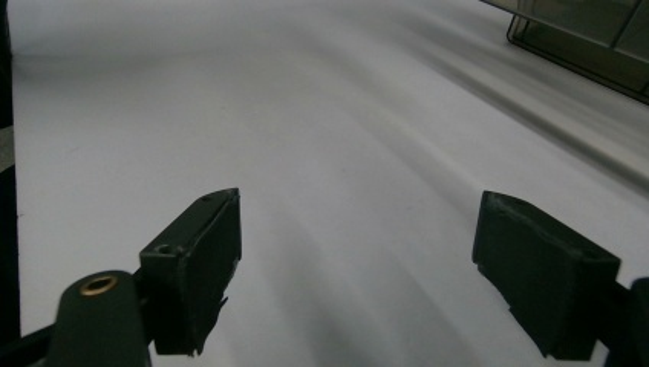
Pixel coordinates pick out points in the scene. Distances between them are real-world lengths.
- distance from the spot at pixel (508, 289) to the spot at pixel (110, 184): 0.187 meters.
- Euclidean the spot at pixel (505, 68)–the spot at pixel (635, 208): 0.106 meters.
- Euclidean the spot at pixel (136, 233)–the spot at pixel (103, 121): 0.100 meters.
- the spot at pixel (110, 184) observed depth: 0.176 meters.
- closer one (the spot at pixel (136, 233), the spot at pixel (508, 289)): The spot at pixel (508, 289).
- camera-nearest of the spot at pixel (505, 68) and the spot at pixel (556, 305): The spot at pixel (556, 305).
